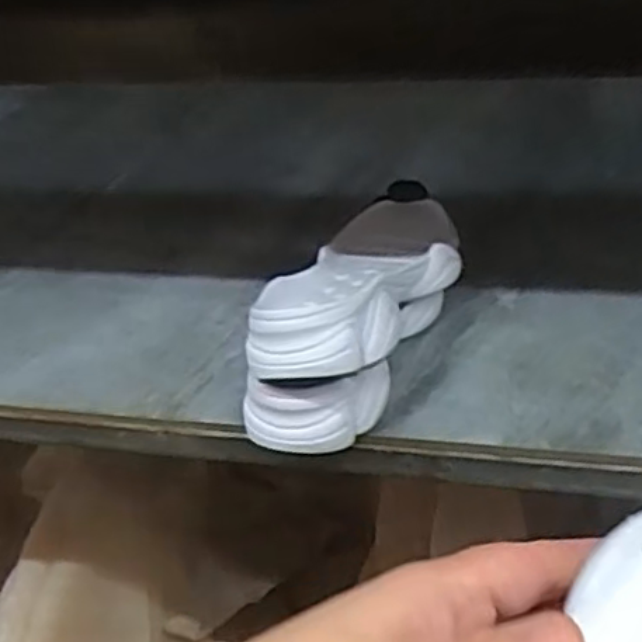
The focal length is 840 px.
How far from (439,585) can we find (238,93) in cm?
104.0

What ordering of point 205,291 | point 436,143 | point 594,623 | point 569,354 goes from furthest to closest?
point 436,143, point 205,291, point 569,354, point 594,623

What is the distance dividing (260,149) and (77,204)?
9.66 inches

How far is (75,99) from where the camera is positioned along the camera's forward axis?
3.880ft

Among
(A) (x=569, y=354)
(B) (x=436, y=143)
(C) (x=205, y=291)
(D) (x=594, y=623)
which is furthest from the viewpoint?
(B) (x=436, y=143)

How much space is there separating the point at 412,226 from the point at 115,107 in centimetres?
59.9

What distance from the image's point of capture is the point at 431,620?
0.745 ft

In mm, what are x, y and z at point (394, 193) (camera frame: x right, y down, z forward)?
(65, -114, 750)

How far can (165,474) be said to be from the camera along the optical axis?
1211 mm

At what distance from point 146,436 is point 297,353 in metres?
0.18

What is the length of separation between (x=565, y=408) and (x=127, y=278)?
41.0 centimetres

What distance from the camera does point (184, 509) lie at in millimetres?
1198

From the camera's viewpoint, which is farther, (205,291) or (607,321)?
(205,291)

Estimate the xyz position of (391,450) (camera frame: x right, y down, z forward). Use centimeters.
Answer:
(4.8, 8.9, 57.8)

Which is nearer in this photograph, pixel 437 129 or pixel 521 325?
pixel 521 325

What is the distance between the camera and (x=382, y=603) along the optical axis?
23.5 cm

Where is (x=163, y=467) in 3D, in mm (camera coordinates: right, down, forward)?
(-229, 213, 1219)

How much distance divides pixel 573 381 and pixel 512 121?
49.2cm

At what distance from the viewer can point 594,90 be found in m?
0.99

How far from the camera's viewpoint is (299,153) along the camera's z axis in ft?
3.48

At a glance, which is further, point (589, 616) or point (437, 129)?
point (437, 129)

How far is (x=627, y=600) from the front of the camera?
0.24 meters

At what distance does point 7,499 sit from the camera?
1.44 meters
